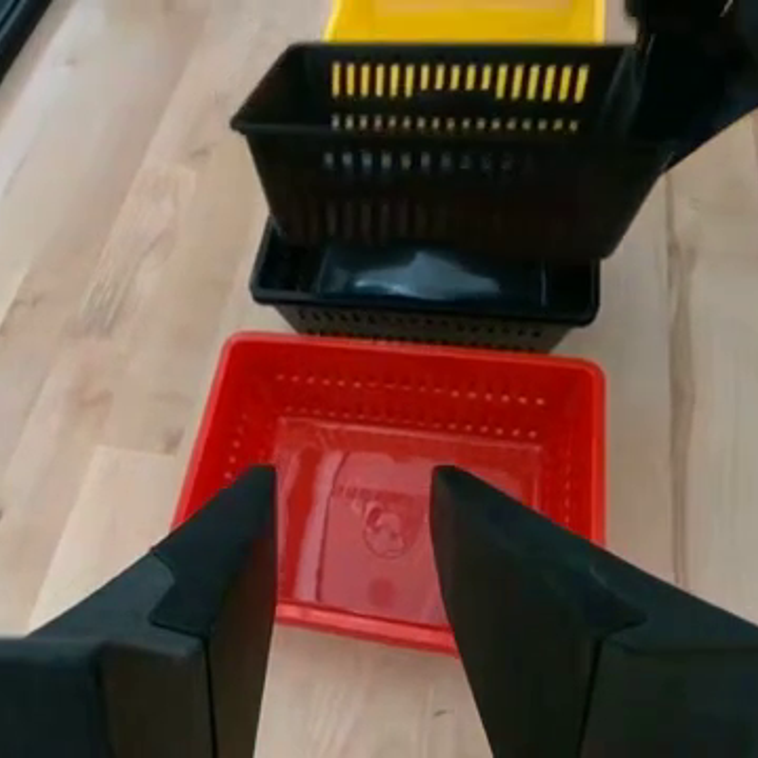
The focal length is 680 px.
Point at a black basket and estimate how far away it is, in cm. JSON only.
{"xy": [447, 146], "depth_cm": 25.7}
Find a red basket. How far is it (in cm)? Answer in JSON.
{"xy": [350, 411], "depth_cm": 31.6}
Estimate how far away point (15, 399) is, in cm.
38.8
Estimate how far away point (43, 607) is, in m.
0.324
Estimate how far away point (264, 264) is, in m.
0.326
